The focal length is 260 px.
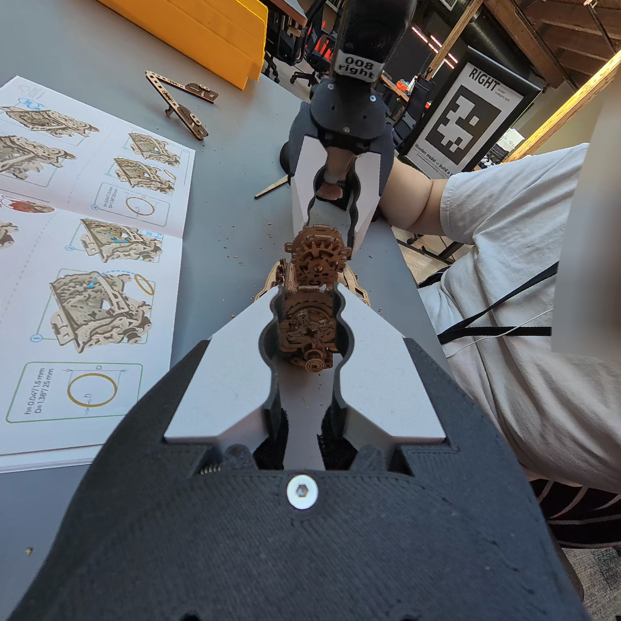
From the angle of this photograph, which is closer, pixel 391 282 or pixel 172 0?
pixel 391 282

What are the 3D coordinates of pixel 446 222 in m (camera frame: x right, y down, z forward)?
(0.235, -0.152, 0.451)

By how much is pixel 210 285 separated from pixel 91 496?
0.16 m

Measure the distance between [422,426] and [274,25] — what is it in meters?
3.20

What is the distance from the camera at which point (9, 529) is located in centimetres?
9.5

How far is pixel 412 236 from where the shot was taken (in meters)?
2.70

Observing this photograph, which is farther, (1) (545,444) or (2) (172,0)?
(2) (172,0)

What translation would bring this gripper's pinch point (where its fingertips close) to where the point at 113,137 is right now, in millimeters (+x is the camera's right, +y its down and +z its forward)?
(-180, -144, 86)

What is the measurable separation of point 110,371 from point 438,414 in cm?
14.9

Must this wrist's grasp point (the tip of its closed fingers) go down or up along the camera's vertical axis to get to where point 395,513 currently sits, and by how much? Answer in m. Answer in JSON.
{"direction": "down", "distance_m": 0.051}

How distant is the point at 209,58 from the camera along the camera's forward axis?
0.44 m

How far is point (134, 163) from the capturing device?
229 millimetres

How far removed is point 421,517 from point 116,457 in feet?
0.22

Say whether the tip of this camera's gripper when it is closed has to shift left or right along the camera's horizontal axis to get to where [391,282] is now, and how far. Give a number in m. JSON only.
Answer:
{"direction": "right", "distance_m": 0.110}

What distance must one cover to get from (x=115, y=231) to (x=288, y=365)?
0.15 metres

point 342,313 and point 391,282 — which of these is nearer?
point 342,313

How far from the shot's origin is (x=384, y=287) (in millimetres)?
334

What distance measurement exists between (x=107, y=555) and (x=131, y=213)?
215mm

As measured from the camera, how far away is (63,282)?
0.14 m

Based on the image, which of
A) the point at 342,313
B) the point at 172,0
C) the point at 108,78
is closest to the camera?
the point at 342,313

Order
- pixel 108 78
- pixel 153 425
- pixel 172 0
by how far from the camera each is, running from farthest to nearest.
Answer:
pixel 172 0, pixel 108 78, pixel 153 425

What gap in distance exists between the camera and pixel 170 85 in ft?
1.16

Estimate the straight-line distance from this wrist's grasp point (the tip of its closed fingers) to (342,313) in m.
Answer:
0.05

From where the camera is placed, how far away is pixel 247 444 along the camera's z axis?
7.1 centimetres

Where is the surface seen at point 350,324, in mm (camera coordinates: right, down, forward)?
(15, 6, 101)

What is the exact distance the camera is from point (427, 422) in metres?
0.07

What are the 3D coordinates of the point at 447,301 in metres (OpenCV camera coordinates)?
(0.224, -0.015, 0.425)
